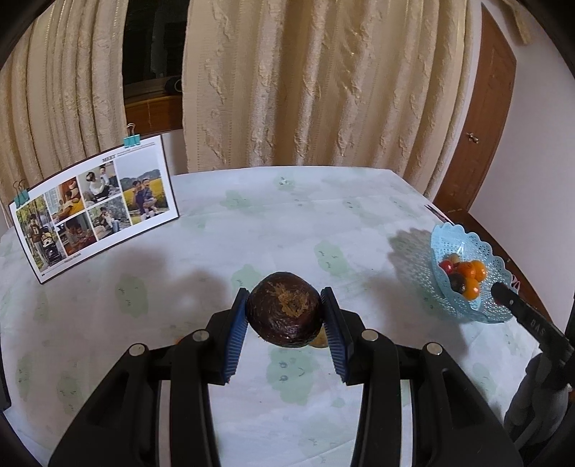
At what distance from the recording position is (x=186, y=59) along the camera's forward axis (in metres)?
0.356

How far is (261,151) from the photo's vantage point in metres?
0.593

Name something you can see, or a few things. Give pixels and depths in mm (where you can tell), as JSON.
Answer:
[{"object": "basket", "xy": [464, 237], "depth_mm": 329}, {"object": "white tablecloth", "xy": [288, 216], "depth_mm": 373}, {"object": "wooden door", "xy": [478, 137]}, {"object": "dark brown avocado", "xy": [284, 313], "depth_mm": 97}, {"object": "photo board", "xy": [93, 208]}]

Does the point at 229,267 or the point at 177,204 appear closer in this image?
the point at 229,267

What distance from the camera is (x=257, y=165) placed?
61.3 cm

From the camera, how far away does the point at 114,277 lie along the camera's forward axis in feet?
0.761

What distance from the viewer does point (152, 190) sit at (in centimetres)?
29.3

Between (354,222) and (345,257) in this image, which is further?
(354,222)

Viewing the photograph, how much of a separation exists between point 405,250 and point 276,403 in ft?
1.019

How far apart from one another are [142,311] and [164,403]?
11.2cm

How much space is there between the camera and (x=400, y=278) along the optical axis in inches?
11.56

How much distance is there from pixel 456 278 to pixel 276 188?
0.370 metres

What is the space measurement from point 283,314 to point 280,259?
203 mm

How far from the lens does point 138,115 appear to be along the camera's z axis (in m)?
0.476

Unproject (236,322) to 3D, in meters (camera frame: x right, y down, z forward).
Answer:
(-0.021, 0.036, 0.088)

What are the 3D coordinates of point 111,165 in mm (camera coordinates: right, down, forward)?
(-253, -104, 234)

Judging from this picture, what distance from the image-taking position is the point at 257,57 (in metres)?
0.405

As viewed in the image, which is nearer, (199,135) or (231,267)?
(231,267)
